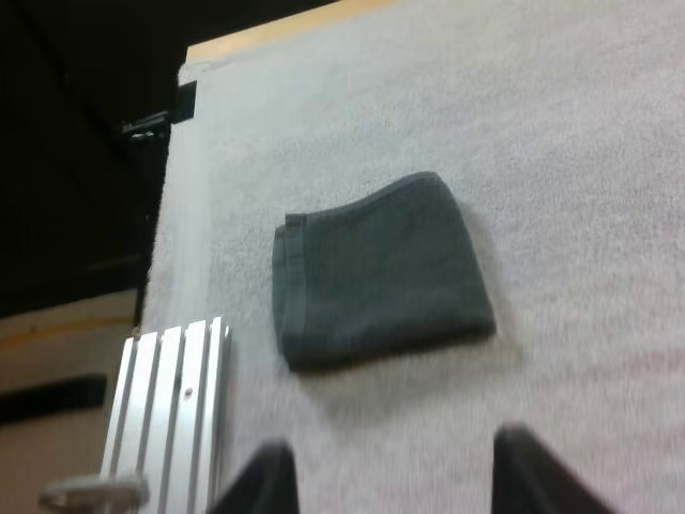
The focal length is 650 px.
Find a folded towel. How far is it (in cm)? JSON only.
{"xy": [374, 267], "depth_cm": 46.1}
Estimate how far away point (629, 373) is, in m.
0.39
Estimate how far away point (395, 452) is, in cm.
39.8
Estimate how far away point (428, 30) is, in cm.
64.4
